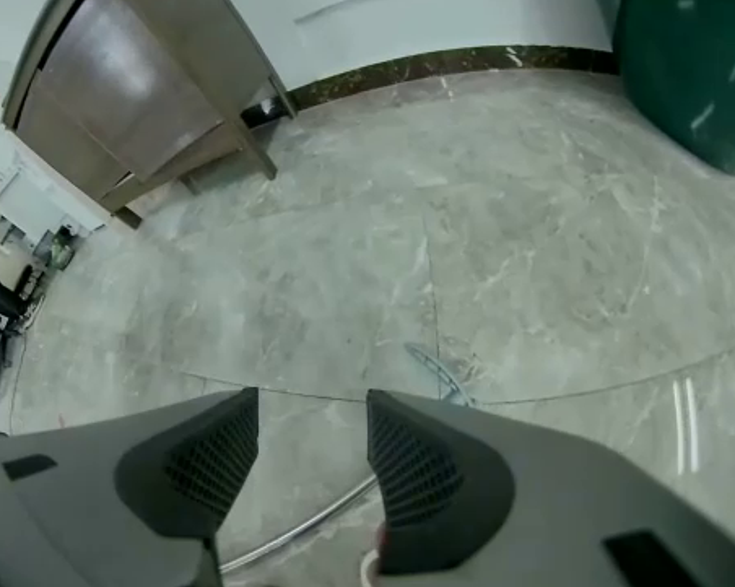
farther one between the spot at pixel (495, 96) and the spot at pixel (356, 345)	The spot at pixel (495, 96).
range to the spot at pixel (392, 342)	37.8 centimetres.
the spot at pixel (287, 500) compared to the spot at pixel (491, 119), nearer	The spot at pixel (287, 500).
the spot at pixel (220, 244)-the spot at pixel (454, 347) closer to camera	The spot at pixel (454, 347).
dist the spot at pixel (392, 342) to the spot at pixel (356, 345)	5.6 centimetres.
